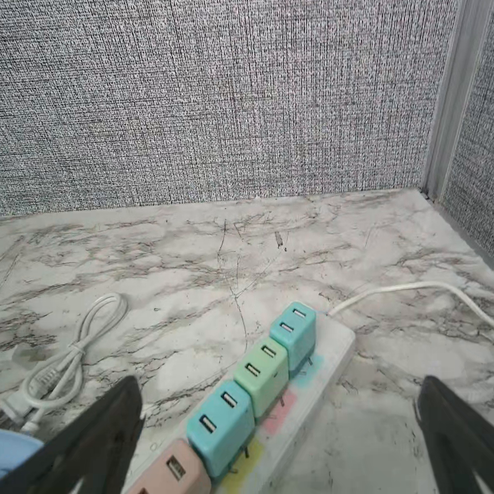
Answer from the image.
The left/right displacement of the long white power strip at column 333, row 352 relative to the tool tip is 5cm right.
